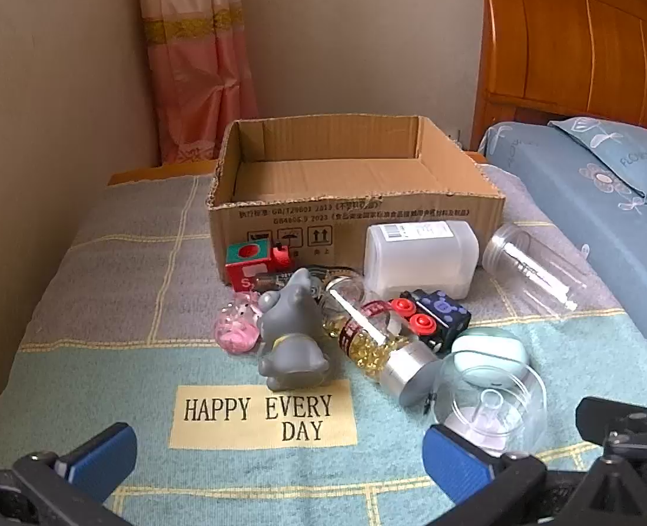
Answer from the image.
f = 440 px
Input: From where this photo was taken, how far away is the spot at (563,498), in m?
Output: 0.080 m
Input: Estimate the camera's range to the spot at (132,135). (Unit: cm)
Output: 84.7 cm
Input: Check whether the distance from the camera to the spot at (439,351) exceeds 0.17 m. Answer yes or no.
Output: Yes
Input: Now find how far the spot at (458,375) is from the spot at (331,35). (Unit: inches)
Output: 46.2 in
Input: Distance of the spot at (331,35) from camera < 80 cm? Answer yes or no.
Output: No
